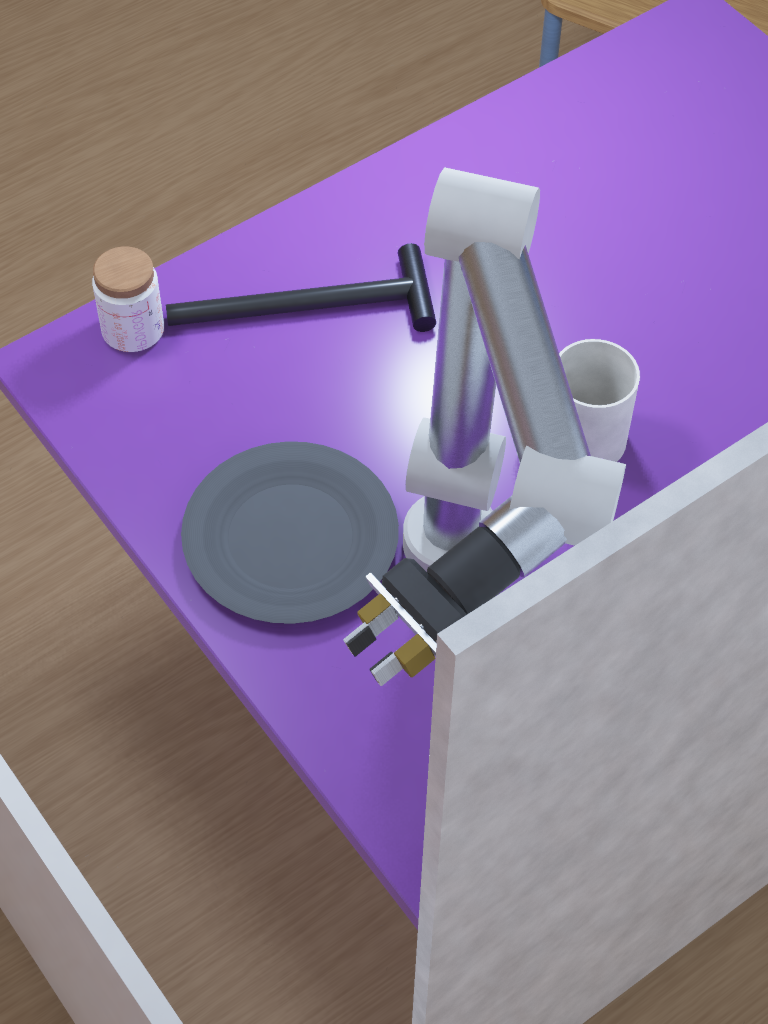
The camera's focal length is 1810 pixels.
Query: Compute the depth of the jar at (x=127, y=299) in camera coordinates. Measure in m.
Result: Its depth is about 1.9 metres.
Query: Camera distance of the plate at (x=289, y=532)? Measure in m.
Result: That's 1.9 metres.
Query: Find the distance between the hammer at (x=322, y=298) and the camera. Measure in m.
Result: That's 2.0 metres.
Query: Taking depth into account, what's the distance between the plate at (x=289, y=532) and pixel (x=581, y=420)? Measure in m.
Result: It comes to 0.3 metres.
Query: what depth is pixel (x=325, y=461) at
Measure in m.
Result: Around 1.9 metres.
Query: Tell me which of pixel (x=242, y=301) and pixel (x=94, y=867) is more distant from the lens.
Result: pixel (x=94, y=867)
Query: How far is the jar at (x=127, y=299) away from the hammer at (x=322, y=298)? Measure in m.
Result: Close to 0.2 metres.
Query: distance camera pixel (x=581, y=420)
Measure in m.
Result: I'd estimate 1.9 metres.
